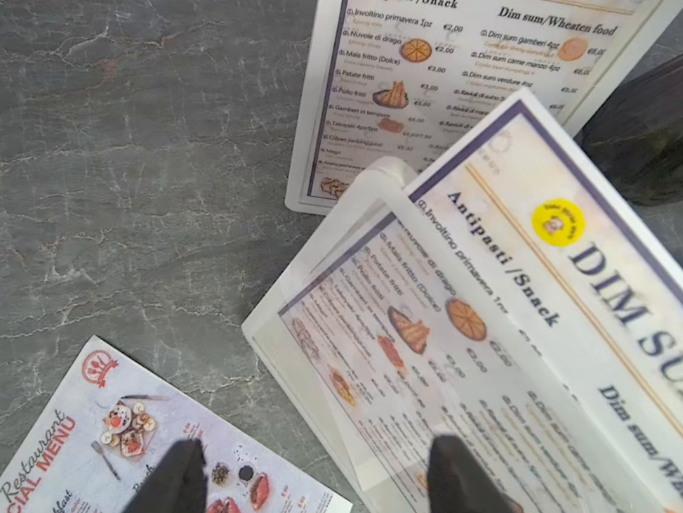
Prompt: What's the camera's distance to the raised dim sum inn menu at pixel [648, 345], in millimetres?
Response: around 142 millimetres

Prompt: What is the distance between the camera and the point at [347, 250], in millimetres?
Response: around 200 millimetres

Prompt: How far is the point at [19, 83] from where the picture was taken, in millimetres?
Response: around 350 millimetres

